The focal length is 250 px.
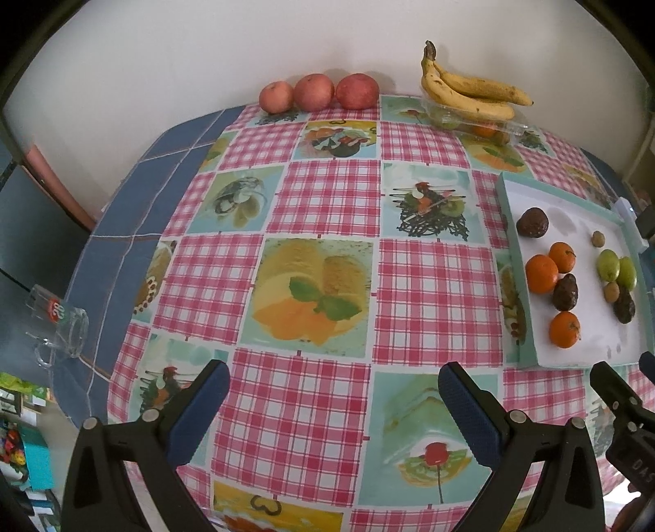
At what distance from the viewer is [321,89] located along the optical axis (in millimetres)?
341

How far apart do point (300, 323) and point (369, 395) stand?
8.6 cm

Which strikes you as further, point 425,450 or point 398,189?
point 398,189

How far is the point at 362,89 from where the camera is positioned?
1.074 feet

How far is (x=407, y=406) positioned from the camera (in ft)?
0.590

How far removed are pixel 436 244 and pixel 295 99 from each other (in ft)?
1.219

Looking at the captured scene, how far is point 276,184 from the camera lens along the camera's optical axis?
0.990ft

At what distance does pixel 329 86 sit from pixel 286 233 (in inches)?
12.38

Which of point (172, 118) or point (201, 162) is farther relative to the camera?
point (172, 118)

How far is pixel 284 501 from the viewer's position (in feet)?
0.487

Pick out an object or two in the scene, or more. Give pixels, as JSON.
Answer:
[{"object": "glass mug", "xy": [61, 324]}]

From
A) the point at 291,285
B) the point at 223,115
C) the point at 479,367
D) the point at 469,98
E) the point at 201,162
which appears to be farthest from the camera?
the point at 223,115

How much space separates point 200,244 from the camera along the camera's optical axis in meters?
0.276

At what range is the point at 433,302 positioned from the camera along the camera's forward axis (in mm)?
215

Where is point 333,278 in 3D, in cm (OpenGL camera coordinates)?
(0.2, 0.9, -23.7)

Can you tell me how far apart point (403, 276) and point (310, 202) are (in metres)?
0.138

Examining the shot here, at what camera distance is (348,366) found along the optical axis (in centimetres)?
20.0

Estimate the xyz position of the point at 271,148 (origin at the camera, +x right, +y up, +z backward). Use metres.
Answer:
(-0.092, 0.214, -0.335)
